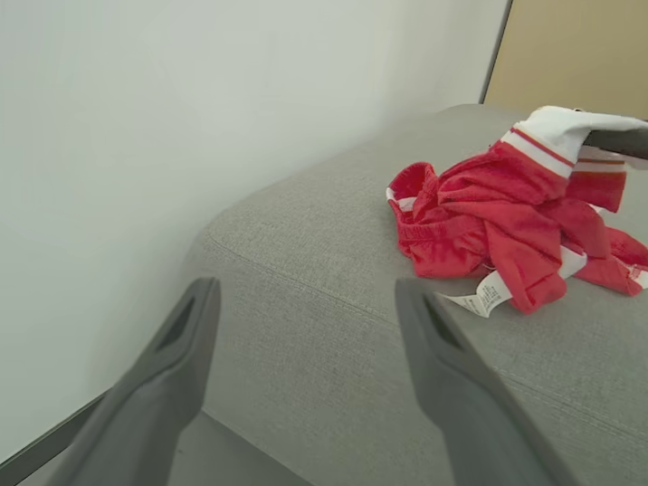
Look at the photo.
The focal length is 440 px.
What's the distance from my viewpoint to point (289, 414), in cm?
Point (289, 414) sits about 41.4 centimetres away.
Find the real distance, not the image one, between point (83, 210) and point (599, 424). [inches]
Estimated: 20.2 inches.
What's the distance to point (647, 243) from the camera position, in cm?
Roughly 51.2 centimetres.
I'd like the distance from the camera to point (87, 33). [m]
About 0.405 metres.
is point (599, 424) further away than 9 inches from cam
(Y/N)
Y
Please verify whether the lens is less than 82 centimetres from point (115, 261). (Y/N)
Y
